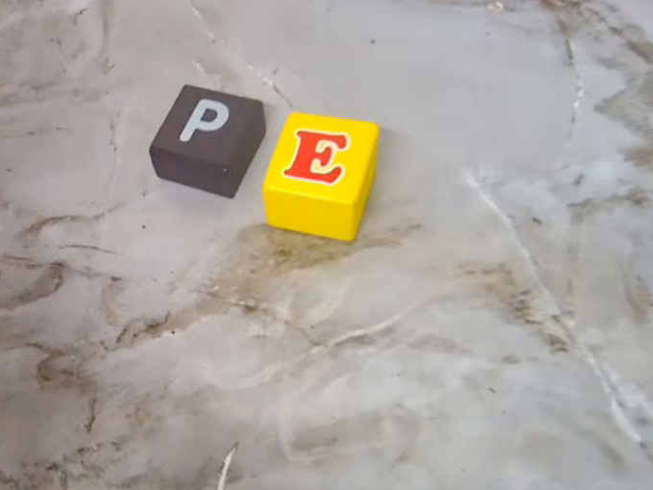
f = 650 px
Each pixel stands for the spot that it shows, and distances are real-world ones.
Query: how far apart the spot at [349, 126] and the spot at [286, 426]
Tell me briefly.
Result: Straight line: 3.5 inches.
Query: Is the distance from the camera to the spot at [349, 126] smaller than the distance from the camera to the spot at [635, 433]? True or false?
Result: false
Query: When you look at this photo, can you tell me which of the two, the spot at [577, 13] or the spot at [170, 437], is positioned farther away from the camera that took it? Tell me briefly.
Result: The spot at [577, 13], I'd say.
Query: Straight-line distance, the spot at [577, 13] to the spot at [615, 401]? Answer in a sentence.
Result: They're about 5.1 inches apart.
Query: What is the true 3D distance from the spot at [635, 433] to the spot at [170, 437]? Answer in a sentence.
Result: I'd say 4.7 inches.
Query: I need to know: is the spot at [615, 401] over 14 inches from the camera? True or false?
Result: false
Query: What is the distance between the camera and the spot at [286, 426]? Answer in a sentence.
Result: It's roughly 7.3 inches from the lens.
